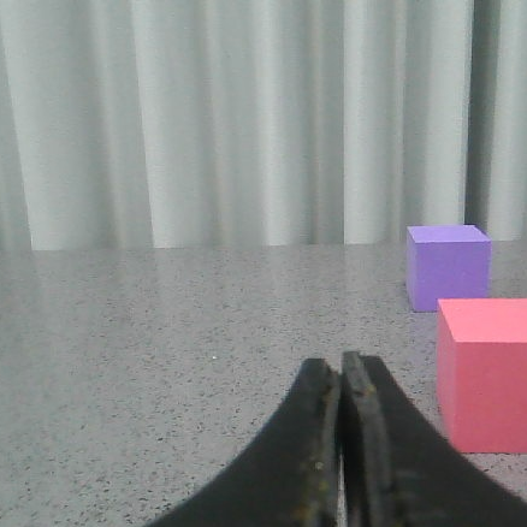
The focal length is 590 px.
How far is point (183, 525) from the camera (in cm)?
6.1
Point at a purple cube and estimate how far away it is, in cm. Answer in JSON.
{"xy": [449, 258], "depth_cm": 47.6}
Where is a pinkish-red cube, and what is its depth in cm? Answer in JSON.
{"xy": [510, 355], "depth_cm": 28.1}
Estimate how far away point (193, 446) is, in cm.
30.7
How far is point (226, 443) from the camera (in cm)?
30.9
